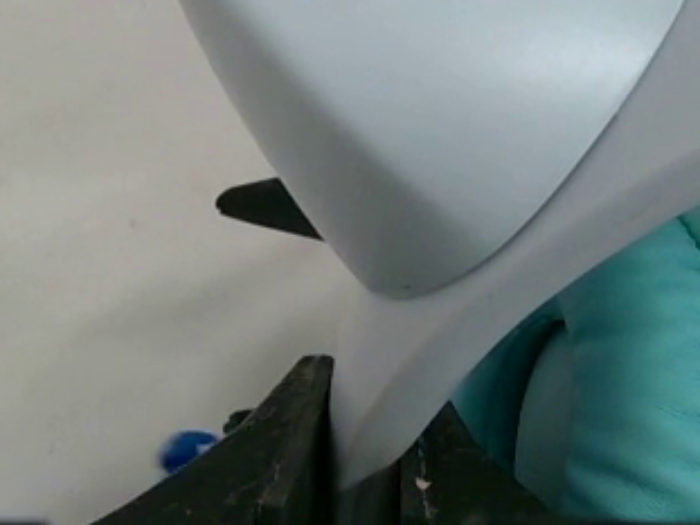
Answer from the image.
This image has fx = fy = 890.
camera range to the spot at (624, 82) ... 8cm
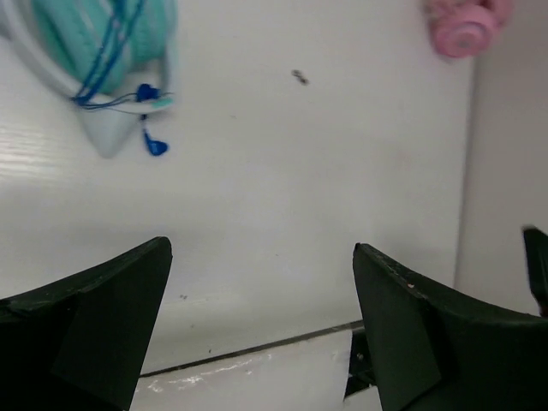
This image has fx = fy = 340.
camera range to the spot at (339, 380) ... 57cm
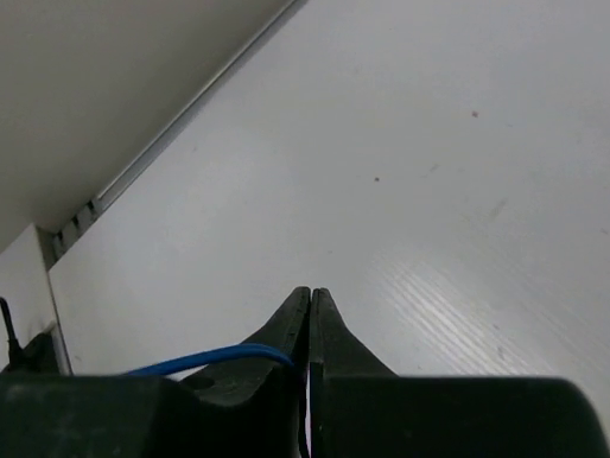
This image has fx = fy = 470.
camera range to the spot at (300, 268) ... 38cm
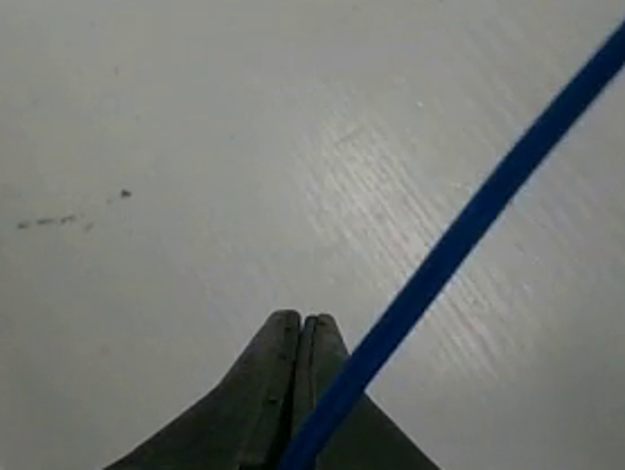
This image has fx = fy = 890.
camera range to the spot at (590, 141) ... 27cm
